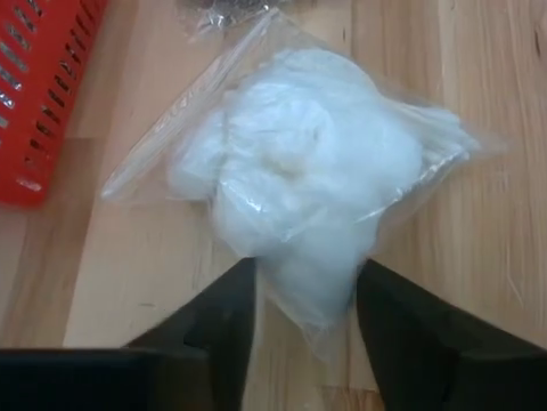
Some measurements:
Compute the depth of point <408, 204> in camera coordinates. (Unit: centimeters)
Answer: 12.3
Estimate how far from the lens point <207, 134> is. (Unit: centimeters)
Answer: 12.0
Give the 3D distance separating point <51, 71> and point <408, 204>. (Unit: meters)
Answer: 0.141
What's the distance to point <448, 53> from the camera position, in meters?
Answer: 0.138
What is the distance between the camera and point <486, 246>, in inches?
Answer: 4.5
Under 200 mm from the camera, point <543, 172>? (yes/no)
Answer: yes
